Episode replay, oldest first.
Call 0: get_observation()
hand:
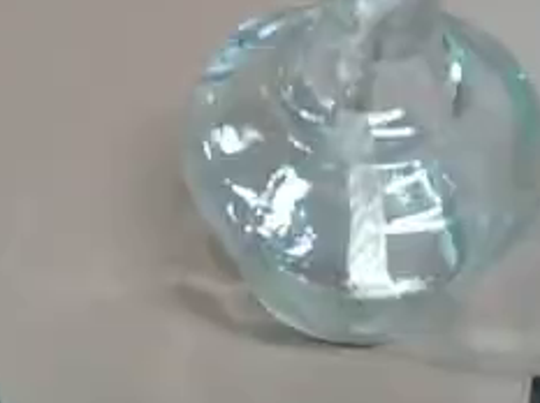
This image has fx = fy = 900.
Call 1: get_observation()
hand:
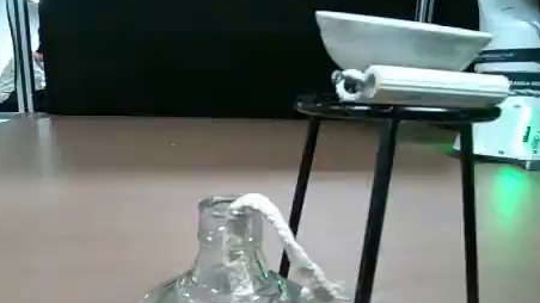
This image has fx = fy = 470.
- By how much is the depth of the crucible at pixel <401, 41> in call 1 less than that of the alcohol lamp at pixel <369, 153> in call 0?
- 3.9 cm
